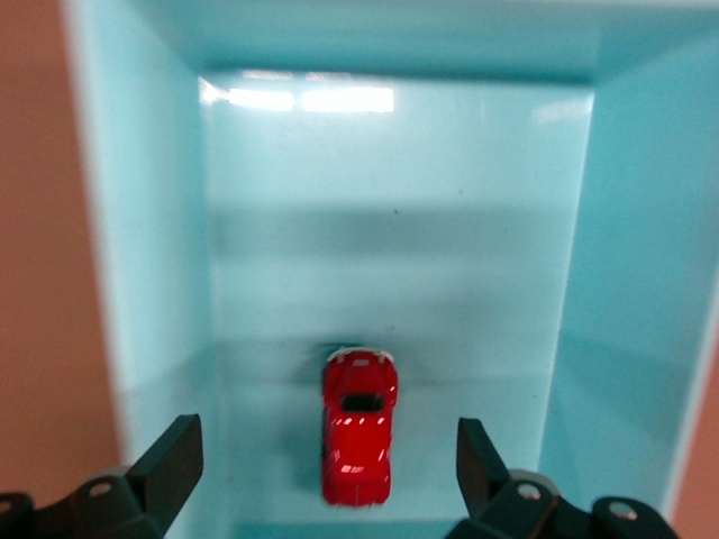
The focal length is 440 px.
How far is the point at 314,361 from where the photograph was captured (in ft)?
0.92

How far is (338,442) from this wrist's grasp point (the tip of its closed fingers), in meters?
0.08

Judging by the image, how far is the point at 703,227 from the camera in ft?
0.59

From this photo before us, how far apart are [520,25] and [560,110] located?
9.7cm

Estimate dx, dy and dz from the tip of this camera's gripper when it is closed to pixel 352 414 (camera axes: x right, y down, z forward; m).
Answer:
(0.005, 0.017, 0.069)

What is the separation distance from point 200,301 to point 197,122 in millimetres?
97

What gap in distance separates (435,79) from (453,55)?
31 millimetres

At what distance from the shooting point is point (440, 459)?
11.94 inches

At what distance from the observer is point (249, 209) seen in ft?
0.83

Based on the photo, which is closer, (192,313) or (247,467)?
(192,313)

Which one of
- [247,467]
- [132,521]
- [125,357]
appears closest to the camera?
[132,521]

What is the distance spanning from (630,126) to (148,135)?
228 mm

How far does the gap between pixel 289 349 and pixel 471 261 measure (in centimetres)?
12.7

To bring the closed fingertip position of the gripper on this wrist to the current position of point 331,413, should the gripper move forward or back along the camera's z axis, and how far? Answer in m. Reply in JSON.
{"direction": "forward", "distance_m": 0.072}

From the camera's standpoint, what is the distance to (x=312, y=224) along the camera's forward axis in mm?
257

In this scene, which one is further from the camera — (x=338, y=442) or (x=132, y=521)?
(x=338, y=442)

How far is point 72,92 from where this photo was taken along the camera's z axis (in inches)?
9.27

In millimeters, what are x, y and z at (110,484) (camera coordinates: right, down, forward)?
(-63, 53, 107)

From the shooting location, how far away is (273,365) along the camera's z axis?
27.8cm

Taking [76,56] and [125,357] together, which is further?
[76,56]

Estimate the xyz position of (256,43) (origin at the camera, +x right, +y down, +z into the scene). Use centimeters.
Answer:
(-4.8, -10.3, 19.4)

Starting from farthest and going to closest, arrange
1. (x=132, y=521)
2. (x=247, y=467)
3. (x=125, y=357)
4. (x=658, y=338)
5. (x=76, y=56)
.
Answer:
(x=247, y=467) > (x=76, y=56) > (x=658, y=338) > (x=125, y=357) > (x=132, y=521)

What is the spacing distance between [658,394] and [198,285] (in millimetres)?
238

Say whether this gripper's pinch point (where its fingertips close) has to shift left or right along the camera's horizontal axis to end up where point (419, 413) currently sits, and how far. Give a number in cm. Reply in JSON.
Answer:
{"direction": "right", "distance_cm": 4.9}

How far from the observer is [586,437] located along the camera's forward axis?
0.25 meters

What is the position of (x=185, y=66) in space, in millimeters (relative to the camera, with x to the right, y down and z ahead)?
(-86, -100, 210)

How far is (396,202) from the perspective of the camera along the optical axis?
0.841 ft
